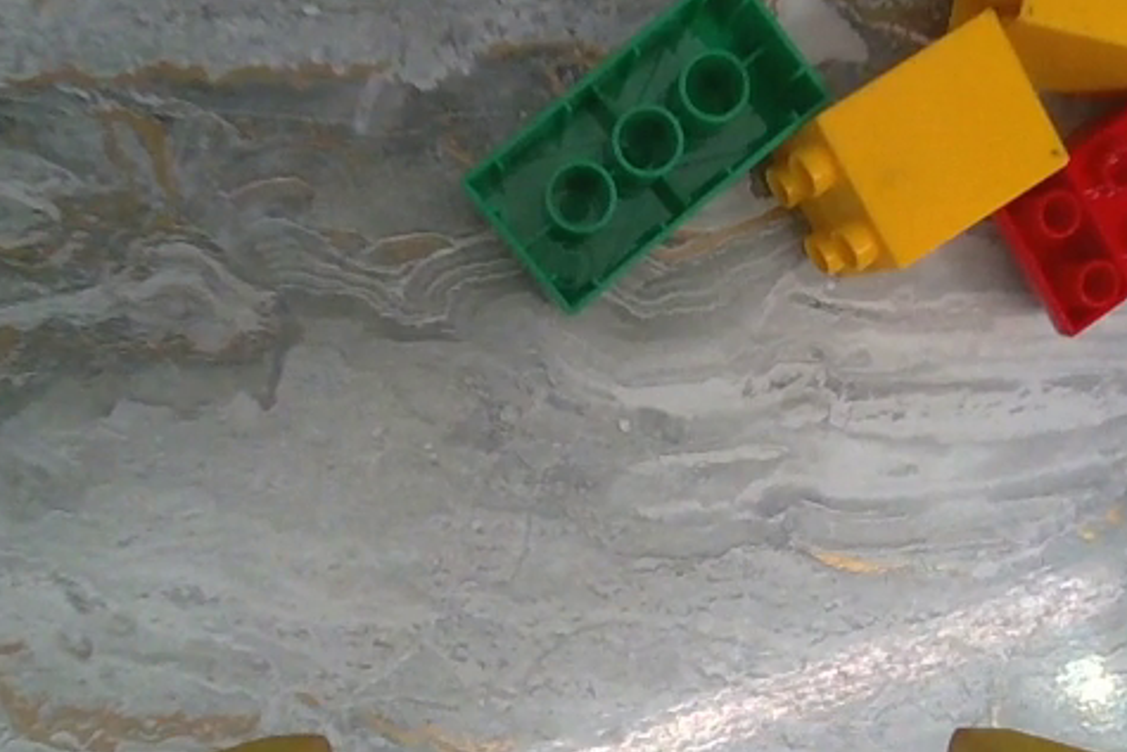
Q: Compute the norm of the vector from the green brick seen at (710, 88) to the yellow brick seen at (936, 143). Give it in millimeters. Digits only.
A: 43
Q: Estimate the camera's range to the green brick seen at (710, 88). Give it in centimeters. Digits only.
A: 17.7
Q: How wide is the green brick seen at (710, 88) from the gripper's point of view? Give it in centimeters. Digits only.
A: 3.1
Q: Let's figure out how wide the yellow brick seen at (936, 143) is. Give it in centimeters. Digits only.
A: 3.1
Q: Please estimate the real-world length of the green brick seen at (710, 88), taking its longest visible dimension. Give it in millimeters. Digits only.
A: 64
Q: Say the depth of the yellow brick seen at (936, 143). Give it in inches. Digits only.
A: 6.6
